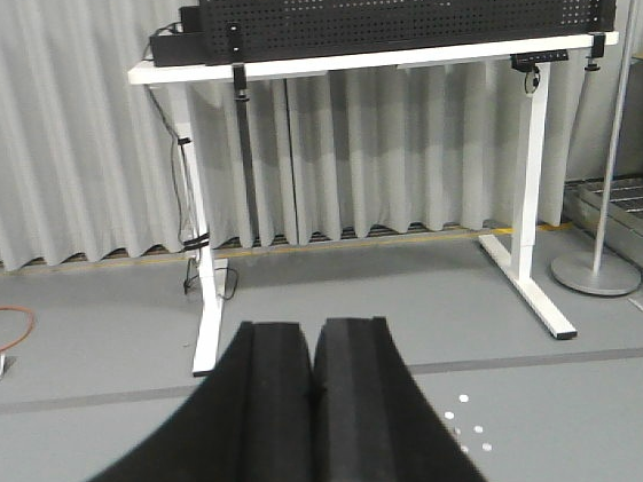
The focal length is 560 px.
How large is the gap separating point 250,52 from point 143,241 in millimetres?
1182

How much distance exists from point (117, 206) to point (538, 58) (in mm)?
1569

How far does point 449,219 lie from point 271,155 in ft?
2.582

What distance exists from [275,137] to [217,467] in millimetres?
2075

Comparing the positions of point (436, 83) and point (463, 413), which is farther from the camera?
point (436, 83)

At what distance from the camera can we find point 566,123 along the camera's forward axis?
7.047 ft

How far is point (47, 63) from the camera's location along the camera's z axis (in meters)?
1.927

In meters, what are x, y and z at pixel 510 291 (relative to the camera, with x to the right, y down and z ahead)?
(0.633, 0.168, 1.924)

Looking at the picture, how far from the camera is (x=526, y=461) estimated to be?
4.205ft

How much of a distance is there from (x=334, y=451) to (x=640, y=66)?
2613 millimetres

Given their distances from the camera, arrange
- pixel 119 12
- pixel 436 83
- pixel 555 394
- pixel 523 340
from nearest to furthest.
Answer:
pixel 555 394
pixel 523 340
pixel 119 12
pixel 436 83

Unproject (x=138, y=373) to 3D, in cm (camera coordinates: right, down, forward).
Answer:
(-51.9, 37.6, 161.8)

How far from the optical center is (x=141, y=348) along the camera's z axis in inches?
67.83

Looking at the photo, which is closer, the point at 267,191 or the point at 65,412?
the point at 65,412

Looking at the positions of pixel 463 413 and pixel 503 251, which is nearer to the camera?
pixel 463 413

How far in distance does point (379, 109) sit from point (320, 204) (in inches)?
17.19

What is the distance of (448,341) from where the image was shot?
1683mm

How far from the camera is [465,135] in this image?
7.117 feet

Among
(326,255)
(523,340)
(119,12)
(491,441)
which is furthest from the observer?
(326,255)

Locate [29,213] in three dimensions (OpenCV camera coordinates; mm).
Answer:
(-1126, -107, 2169)

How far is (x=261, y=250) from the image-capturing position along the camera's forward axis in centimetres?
227.5

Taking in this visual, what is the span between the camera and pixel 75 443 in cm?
138.8

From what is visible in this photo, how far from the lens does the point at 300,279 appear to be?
206.9cm
